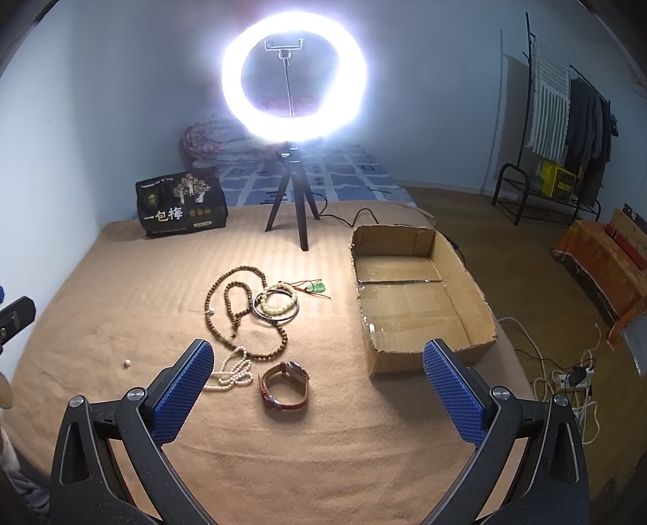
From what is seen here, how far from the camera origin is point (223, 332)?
33.3 centimetres

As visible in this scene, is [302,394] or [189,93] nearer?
[302,394]

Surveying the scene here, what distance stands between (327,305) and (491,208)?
1.782m

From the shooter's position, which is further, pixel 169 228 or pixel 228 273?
pixel 169 228

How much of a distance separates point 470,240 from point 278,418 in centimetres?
128.9

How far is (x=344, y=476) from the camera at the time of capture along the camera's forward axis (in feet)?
0.605

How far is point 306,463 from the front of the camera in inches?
7.73

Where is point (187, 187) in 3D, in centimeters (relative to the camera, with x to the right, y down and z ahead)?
(-31.2, -19.4, 51.4)

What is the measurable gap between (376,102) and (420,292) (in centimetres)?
155.7

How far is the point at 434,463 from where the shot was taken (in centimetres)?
18.3

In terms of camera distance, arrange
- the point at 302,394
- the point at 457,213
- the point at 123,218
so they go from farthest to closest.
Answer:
1. the point at 457,213
2. the point at 123,218
3. the point at 302,394

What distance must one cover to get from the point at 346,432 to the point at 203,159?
1.294 m

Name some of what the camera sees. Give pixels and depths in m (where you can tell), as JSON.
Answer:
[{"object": "tripod", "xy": [301, 210], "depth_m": 0.486}, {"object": "brown-strapped watch", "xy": [285, 385], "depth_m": 0.272}, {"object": "white pearl strand", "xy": [232, 371]}, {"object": "open cardboard box", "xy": [473, 306], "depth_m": 0.304}, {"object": "black printed bag", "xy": [180, 208], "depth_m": 0.531}, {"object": "clothes rack", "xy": [566, 133]}]

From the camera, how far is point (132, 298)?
378mm

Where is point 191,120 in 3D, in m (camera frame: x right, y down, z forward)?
(-0.707, -0.824, 1.077)

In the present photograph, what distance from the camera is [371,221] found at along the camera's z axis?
59.1 cm

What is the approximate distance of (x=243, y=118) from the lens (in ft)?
1.296

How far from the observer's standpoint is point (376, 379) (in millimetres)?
276
